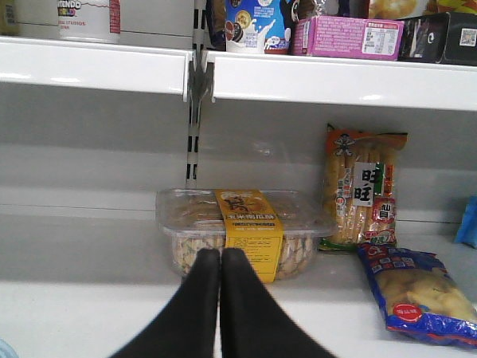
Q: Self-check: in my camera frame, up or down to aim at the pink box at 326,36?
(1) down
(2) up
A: 2
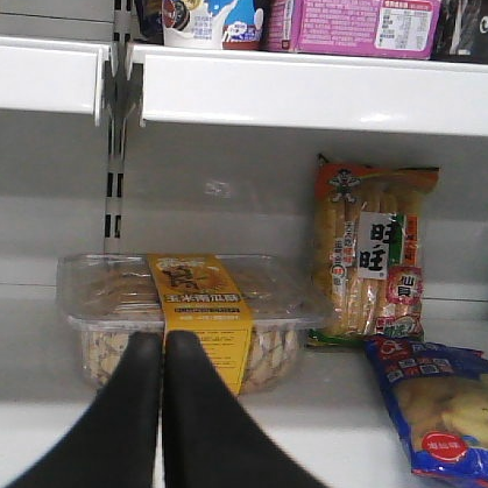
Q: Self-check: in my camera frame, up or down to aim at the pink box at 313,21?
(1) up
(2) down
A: 1
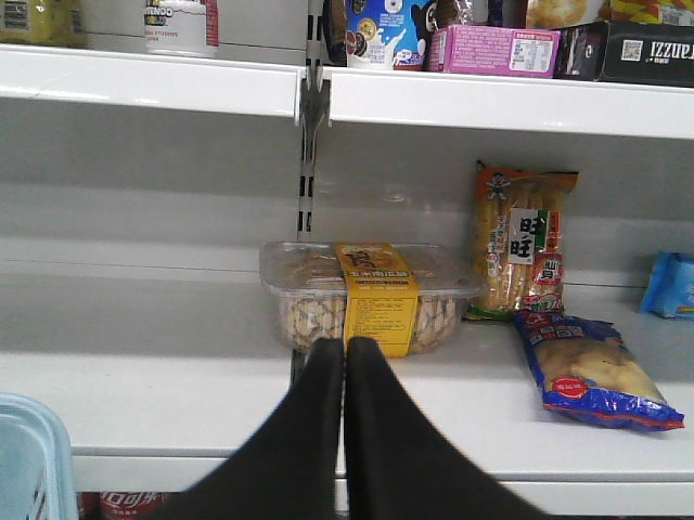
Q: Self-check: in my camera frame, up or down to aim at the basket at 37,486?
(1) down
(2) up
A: 1
